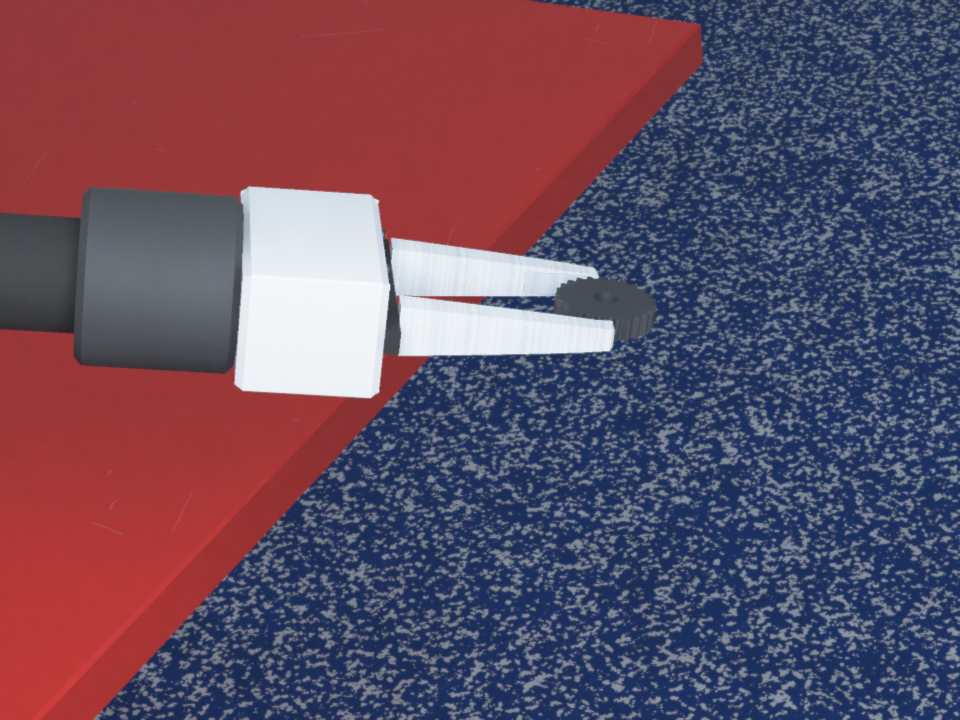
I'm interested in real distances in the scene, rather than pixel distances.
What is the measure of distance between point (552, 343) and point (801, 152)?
2.116 meters

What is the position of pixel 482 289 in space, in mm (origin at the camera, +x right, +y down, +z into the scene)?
(1, -28, 1126)

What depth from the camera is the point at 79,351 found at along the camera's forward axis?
106.7cm

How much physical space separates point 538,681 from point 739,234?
782 millimetres

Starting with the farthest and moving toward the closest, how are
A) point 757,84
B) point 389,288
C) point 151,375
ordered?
point 757,84, point 151,375, point 389,288

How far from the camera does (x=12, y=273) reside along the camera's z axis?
3.474ft

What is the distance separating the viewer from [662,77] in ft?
5.603

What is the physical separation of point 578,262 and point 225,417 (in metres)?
1.608

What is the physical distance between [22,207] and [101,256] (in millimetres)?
575

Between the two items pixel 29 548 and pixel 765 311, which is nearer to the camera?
pixel 29 548

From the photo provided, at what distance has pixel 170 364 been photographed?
3.531 feet

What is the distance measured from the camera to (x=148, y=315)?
3.466 feet

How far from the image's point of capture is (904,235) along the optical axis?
2980 mm

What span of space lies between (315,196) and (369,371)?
9.1cm

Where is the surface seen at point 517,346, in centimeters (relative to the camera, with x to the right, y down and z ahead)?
(1.5, -0.5, 108.0)

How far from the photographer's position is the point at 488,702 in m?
2.367

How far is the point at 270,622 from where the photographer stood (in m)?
2.488

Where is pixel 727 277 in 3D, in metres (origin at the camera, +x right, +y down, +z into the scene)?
(0.261, -0.087, 2.935)

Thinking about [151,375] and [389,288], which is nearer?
[389,288]

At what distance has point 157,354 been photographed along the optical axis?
3.507 feet

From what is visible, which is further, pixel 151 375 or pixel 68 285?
pixel 151 375

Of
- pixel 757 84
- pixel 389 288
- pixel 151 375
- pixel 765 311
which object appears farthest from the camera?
pixel 757 84

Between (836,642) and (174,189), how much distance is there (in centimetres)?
98.1
